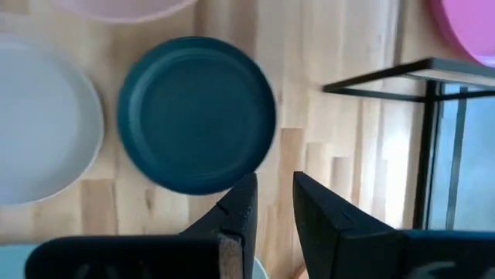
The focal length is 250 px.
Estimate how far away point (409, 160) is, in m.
0.451
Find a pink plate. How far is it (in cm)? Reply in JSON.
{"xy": [465, 16], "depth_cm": 42.5}
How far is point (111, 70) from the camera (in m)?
0.310
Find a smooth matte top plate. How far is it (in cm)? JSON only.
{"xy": [196, 103], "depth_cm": 33.5}
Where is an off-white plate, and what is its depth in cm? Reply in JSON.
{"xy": [50, 105], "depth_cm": 29.4}
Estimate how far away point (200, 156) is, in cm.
34.2
